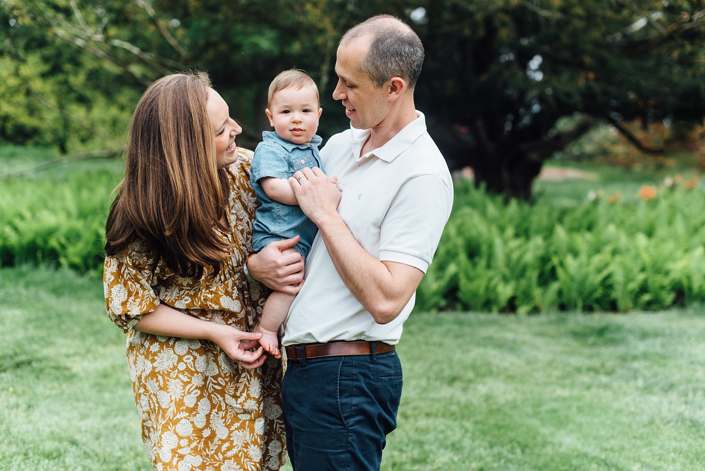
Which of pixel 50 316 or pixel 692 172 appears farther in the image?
pixel 692 172

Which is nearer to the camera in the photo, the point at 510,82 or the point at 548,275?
the point at 548,275

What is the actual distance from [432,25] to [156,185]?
330 inches

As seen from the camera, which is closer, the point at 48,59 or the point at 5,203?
the point at 5,203

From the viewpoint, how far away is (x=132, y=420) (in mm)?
4281

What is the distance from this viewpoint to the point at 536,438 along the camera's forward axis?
4.21 meters

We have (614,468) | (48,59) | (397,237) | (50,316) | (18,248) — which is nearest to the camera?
(397,237)

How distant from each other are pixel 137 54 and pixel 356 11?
340 centimetres

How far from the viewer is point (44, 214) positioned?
24.2ft

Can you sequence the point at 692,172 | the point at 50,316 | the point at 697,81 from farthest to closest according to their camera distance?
the point at 692,172, the point at 697,81, the point at 50,316

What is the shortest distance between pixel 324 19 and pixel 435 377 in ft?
17.5

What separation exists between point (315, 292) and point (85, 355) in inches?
158

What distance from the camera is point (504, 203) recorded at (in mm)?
11961

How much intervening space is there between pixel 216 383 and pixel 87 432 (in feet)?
7.89

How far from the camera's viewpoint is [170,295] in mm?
2057

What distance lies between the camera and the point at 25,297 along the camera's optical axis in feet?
20.4

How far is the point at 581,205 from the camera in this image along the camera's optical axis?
11.2 metres

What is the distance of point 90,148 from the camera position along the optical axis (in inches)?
662

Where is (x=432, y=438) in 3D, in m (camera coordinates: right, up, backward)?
(0.55, -1.39, -4.22)

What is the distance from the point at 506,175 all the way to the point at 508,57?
238 cm

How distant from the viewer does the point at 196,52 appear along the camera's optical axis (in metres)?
10.5

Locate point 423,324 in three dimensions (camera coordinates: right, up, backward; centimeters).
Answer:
(75, -94, -645)

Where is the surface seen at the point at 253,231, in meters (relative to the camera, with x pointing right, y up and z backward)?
(-0.35, 0.01, -2.19)
